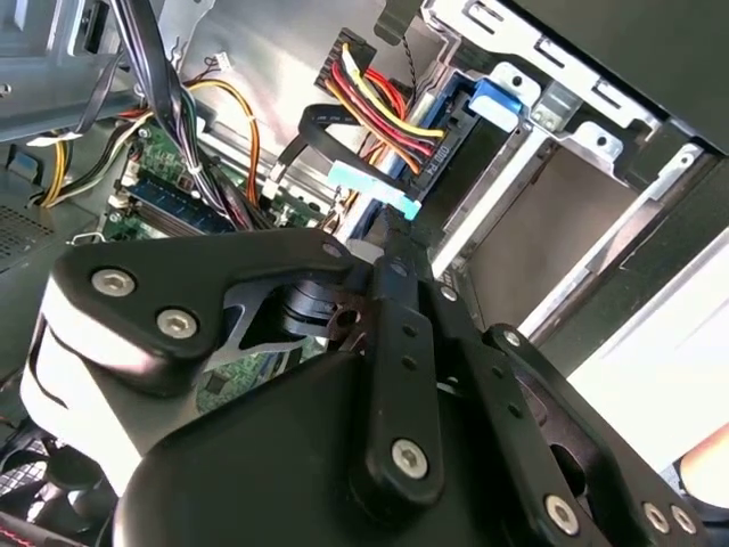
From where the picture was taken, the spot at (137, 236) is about 342 mm away.
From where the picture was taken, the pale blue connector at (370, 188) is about 163 mm away.
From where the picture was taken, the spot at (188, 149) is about 238 mm away.
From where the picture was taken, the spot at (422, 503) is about 59 mm away.
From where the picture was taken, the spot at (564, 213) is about 233 mm away.
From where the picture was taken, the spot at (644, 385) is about 381 mm away.
